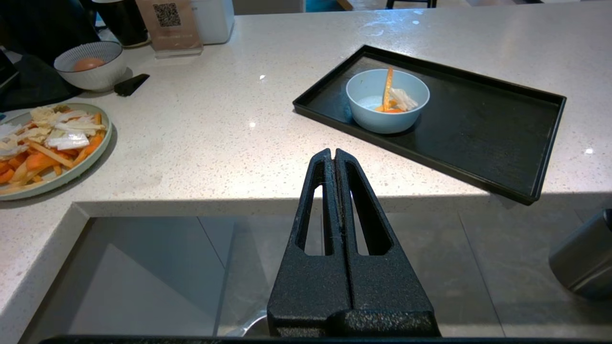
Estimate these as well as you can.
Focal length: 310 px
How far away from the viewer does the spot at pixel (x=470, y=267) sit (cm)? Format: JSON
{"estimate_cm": 116.0}
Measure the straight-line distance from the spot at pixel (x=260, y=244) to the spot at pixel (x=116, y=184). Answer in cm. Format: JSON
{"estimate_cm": 87.4}
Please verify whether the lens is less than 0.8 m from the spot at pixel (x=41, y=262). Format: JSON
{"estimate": true}
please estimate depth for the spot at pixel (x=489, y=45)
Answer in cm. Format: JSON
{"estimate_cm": 65.5}
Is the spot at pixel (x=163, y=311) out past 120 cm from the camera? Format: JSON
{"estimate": false}
